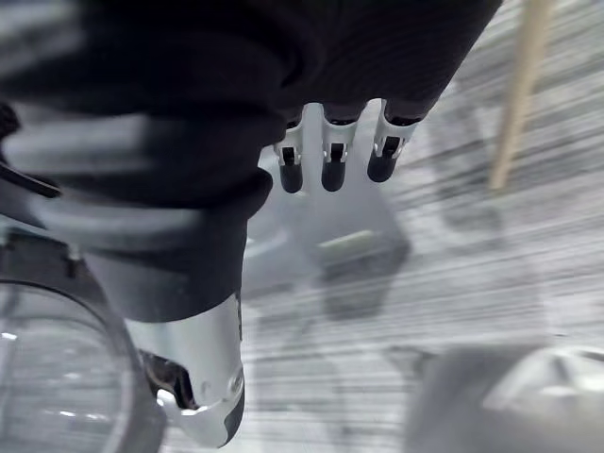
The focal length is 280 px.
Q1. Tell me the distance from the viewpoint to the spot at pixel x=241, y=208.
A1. 6.9 cm

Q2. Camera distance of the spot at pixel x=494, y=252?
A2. 60.5 cm

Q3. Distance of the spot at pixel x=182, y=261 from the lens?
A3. 6.7 cm

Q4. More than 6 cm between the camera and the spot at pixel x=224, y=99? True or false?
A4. false

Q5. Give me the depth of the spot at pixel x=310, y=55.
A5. 5.6 cm

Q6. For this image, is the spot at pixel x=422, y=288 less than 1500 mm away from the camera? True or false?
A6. true

